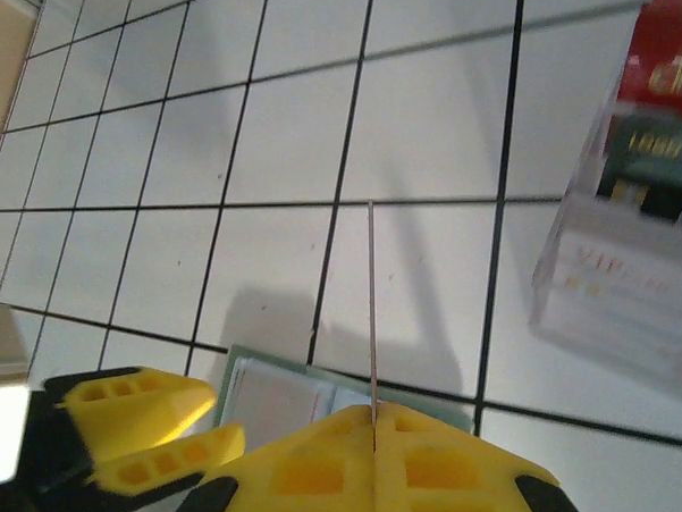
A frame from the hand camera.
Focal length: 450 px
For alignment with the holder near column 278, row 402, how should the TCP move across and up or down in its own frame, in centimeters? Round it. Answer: It's 5 cm to the left and 12 cm down.
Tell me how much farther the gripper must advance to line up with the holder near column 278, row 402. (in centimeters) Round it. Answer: About 13 cm.
